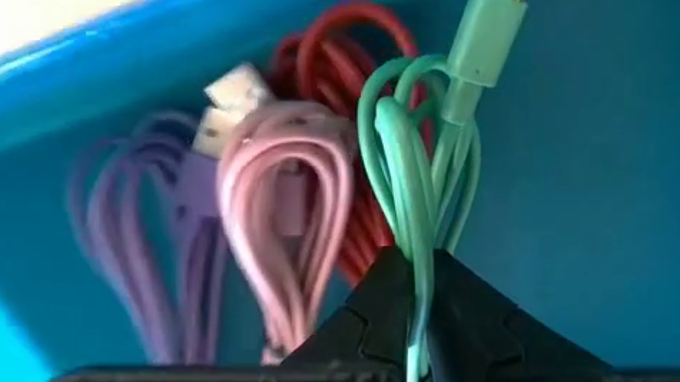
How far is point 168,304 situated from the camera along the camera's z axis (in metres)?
0.141

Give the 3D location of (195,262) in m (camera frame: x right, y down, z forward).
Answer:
(-0.041, 0.021, 0.137)

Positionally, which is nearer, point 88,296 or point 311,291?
point 311,291

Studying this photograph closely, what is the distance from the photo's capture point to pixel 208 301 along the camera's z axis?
0.143 m

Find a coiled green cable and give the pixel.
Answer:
[415, 138]

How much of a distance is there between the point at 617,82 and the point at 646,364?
101mm

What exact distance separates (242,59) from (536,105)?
83mm

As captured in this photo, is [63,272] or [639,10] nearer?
[639,10]

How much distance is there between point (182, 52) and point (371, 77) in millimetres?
52

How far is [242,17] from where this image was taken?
0.122m

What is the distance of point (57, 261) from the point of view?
15.1 cm

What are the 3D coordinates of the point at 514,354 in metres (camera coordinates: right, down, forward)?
(0.023, 0.021, 0.059)

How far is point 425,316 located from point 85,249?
0.112 m

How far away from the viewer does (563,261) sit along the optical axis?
14.4 cm

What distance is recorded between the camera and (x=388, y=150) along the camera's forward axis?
0.314 feet

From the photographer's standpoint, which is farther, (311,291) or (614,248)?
(614,248)

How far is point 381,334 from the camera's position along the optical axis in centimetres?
6.6

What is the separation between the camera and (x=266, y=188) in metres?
0.110
